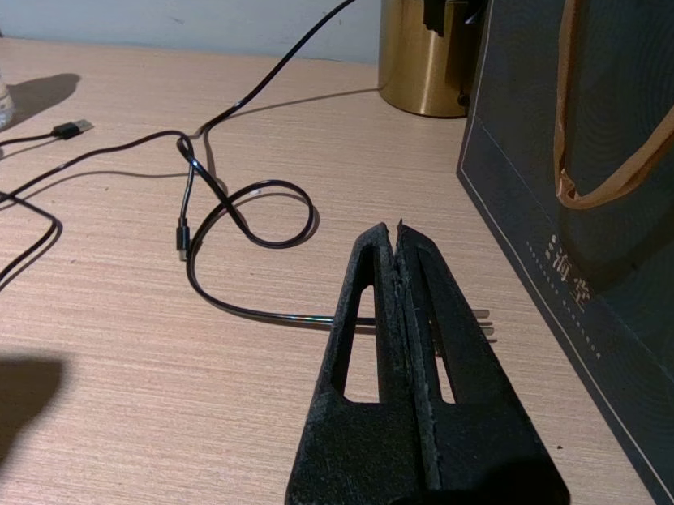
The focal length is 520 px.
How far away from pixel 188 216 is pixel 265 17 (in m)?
0.313

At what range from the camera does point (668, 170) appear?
0.216 meters

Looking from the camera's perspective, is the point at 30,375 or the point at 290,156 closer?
the point at 30,375

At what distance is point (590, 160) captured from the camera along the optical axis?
262mm

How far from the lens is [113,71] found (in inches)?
23.24

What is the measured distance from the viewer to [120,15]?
623 mm

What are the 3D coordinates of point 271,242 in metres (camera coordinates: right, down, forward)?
(-0.047, -0.007, 0.379)

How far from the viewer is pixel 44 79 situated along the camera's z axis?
573mm

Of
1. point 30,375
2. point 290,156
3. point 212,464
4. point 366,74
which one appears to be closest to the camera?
point 212,464

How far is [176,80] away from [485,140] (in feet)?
1.171

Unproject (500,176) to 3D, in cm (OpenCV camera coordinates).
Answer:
(11.7, -5.4, 37.2)

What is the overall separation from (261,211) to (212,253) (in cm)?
5.8

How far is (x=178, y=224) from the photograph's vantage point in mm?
374

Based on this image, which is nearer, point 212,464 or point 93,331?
point 212,464

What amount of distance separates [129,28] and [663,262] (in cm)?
62.6

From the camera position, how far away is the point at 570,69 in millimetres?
264

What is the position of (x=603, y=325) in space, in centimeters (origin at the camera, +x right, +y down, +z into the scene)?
(14.4, 3.9, 27.7)

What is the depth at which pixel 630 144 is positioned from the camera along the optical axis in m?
0.232

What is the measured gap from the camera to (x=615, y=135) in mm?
242

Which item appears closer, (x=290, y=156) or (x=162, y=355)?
(x=162, y=355)

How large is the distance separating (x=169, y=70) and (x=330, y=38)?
18.6cm

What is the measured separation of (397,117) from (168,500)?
40.2cm

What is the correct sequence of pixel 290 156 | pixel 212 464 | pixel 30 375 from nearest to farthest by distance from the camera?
1. pixel 212 464
2. pixel 30 375
3. pixel 290 156
